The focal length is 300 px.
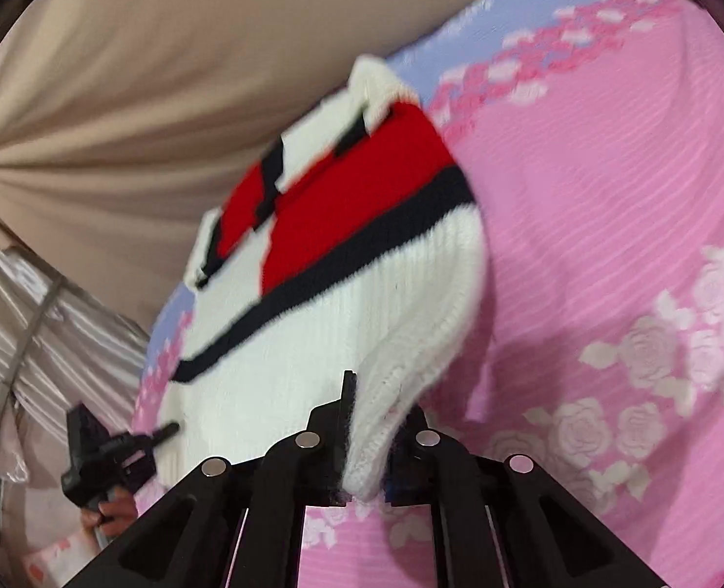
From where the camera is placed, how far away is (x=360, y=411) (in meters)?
0.093

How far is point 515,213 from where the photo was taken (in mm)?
134

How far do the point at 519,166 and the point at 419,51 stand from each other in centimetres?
32.7

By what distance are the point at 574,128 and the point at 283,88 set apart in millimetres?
457

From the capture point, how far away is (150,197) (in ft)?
1.668

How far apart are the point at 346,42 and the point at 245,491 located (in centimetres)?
53.3

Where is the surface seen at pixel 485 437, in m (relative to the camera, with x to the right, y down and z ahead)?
(0.048, 0.056, 0.103)

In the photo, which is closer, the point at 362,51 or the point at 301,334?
the point at 301,334

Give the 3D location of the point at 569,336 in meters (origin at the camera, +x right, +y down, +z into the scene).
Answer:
(0.080, 0.016, 0.097)

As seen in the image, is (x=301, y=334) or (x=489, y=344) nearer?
(x=489, y=344)

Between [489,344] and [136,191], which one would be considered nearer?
[489,344]

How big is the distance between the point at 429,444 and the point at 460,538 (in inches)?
1.30

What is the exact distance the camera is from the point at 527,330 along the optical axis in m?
0.110

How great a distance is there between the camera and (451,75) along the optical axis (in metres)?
0.244

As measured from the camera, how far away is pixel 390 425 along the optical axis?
0.086 m

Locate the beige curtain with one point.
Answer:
[119, 100]

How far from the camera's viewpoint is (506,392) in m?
0.106

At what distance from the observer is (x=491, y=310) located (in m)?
0.126
